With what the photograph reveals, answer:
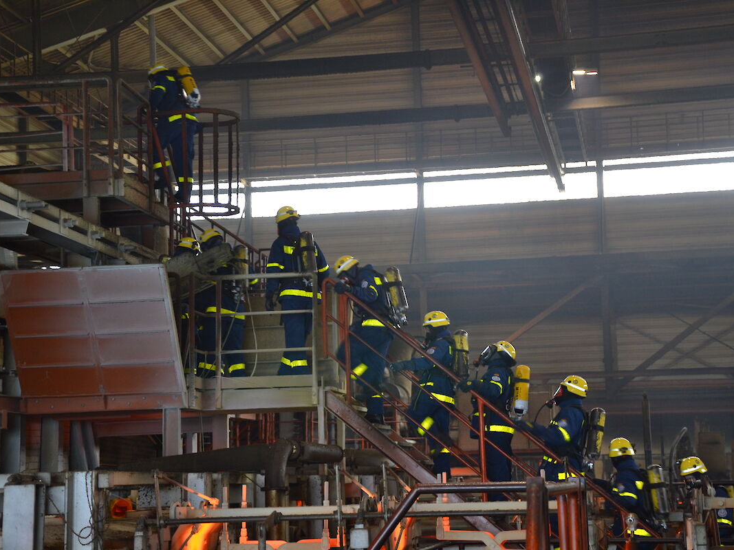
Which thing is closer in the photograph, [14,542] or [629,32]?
[14,542]

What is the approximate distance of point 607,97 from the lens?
18346 mm

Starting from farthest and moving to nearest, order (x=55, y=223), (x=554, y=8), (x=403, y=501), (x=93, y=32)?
(x=93, y=32) > (x=554, y=8) > (x=55, y=223) > (x=403, y=501)

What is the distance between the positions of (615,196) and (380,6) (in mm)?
7659

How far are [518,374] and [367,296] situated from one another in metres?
2.31

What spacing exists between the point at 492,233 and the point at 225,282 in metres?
13.2

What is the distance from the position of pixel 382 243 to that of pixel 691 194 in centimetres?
765

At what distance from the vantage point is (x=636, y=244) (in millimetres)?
23655

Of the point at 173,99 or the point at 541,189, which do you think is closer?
the point at 173,99

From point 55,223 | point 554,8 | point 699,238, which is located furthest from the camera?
point 699,238

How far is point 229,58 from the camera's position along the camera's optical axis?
2409cm

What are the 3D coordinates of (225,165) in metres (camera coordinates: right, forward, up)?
(-3.73, 25.71, 2.89)

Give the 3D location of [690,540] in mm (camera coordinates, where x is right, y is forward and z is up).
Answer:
(3151, 9439, -2585)

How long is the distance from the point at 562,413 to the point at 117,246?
19.3 ft

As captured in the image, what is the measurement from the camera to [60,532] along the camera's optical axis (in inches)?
307

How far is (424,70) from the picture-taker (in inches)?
971

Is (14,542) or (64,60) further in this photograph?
(64,60)

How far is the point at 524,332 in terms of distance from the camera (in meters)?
23.7

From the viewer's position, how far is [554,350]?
24.3 m

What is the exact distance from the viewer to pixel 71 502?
7.38 metres

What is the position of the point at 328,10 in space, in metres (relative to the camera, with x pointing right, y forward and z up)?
(-0.96, 24.35, 6.61)

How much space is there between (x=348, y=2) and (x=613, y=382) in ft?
37.4

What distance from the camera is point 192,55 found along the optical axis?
23.5 meters
